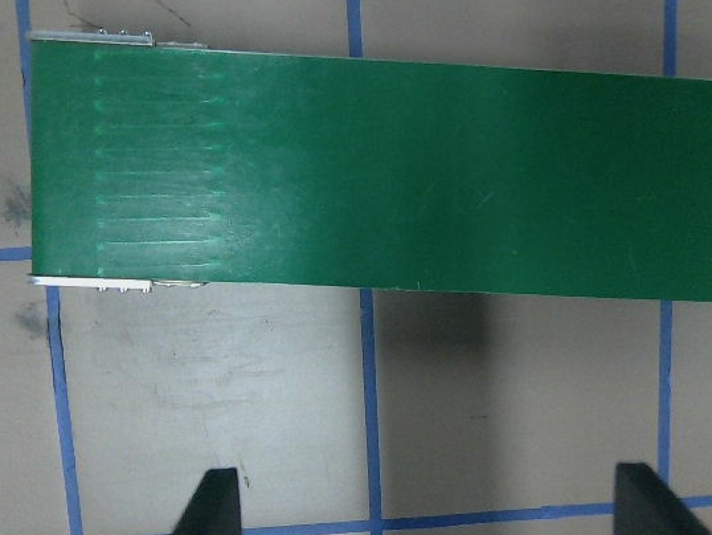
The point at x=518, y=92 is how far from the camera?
Maybe 0.403 m.
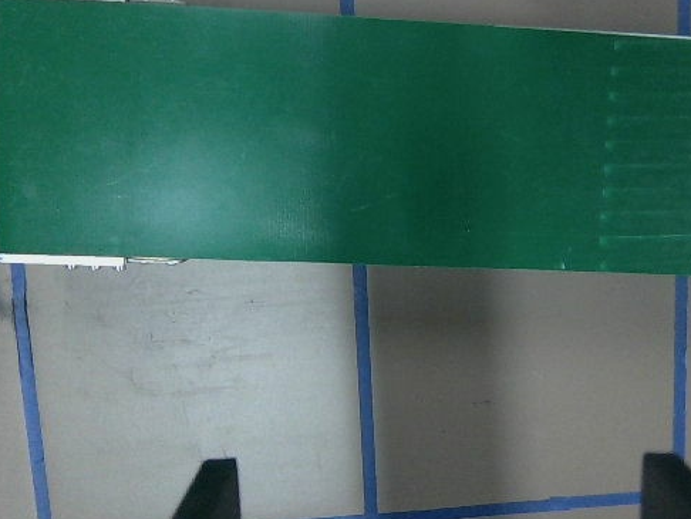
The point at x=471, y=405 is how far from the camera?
Maybe 0.499 m.
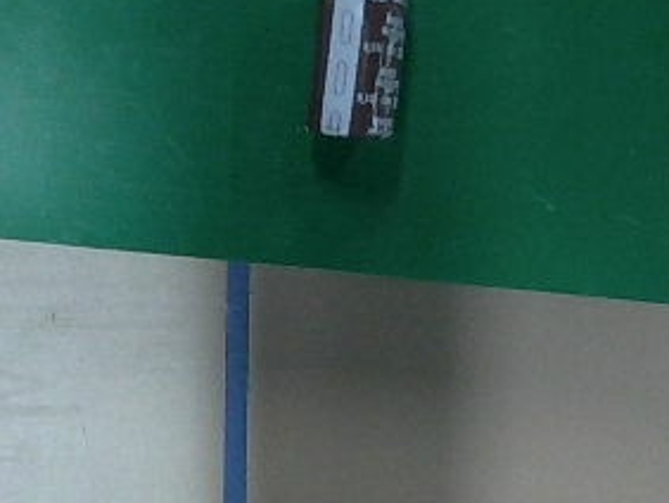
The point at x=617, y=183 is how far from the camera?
Maybe 0.415 m.
